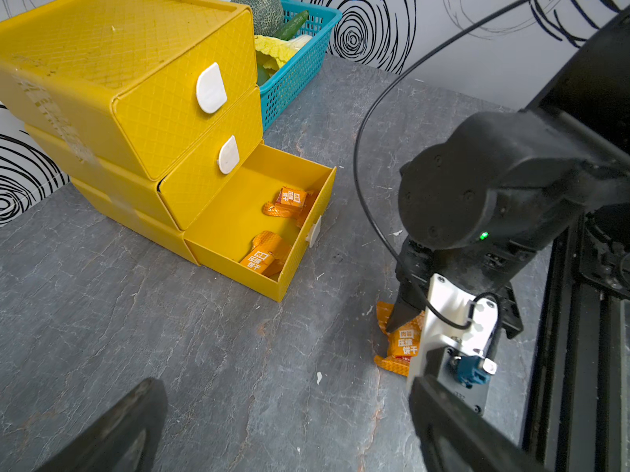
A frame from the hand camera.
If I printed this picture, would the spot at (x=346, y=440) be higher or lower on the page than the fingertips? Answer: Lower
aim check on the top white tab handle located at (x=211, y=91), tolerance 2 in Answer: No
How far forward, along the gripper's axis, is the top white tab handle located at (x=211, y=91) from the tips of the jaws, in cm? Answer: 22.1 cm
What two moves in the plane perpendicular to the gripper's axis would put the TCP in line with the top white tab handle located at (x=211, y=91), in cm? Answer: 7.1 cm to the left, 9.2 cm up
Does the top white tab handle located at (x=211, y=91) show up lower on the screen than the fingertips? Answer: No
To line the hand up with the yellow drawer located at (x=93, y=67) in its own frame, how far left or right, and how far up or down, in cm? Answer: 15.7 cm to the left, 10.7 cm up
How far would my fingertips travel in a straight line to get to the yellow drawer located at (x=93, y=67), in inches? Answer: 10.6 in
